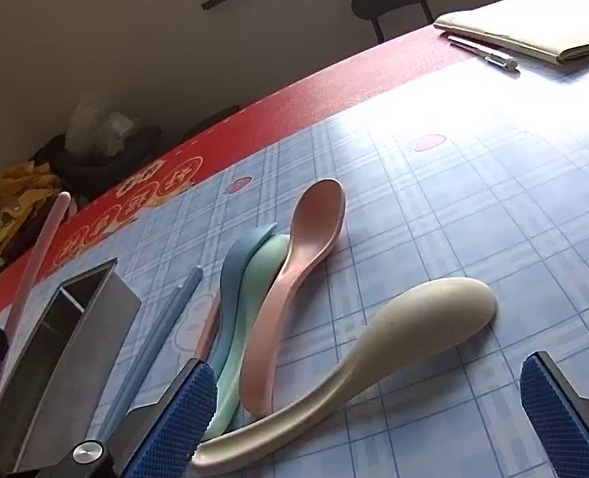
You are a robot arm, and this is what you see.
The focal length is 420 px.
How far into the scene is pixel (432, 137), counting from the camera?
Approximately 0.29 m.

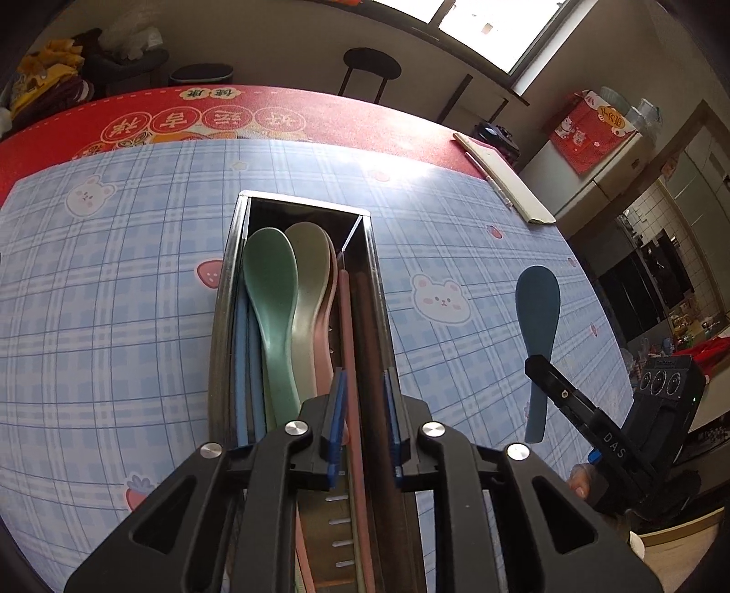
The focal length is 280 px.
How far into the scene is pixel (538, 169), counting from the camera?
Approximately 1.47 m.

